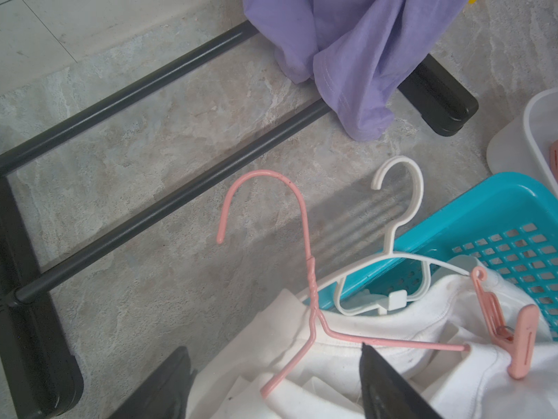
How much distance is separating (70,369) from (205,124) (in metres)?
0.301

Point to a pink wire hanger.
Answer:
(311, 277)

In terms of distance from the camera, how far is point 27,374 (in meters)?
0.208

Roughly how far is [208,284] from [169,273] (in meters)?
0.047

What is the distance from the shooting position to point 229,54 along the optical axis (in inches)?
13.81

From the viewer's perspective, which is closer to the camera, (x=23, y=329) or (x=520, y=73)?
(x=23, y=329)

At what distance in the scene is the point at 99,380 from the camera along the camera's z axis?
0.238m

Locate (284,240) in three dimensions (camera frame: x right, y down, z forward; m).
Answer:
(0.006, 0.036, 0.280)

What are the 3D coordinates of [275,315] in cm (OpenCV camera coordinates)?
(-0.2, 6.3, 14.5)

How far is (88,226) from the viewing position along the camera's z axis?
0.282 metres

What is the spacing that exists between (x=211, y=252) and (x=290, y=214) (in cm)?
10.4

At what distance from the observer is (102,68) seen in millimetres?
346

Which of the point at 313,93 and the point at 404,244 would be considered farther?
the point at 313,93

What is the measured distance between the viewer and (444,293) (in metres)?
0.195

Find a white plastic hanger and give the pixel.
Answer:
[419, 189]

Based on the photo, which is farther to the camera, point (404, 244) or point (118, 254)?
point (118, 254)

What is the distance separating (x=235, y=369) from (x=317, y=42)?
36.5cm

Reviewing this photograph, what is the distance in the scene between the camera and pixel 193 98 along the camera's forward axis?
33.1cm

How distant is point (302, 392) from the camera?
0.131m
